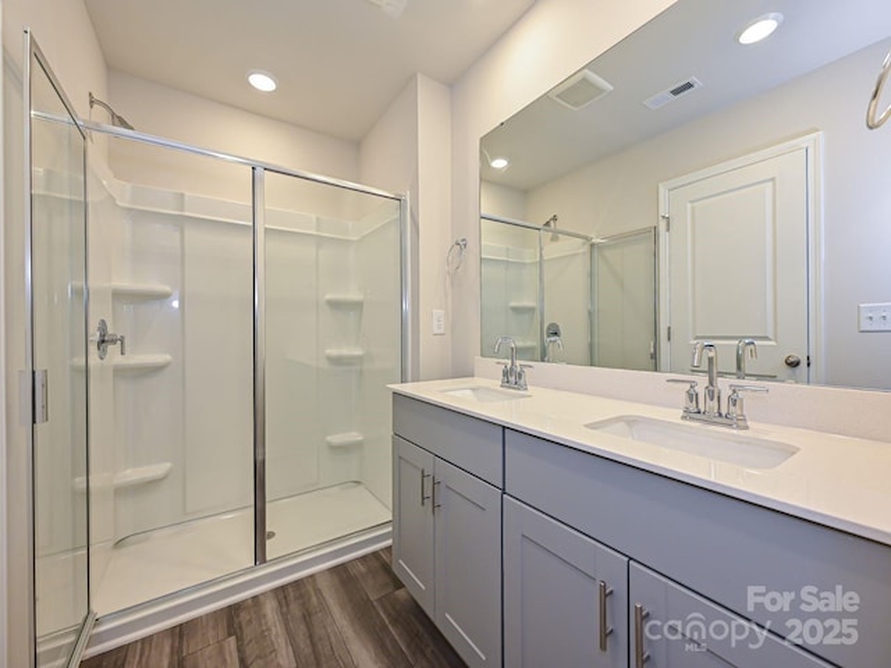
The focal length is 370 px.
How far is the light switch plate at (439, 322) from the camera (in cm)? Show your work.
Opposite edges: (438, 309), (438, 335)
Actual span: about 15.2 cm
Span in the image = 335 - 309 = 26 px
Depth = focal length * actual span / span in the image = 370 * 15.2 / 26 = 216.3 cm
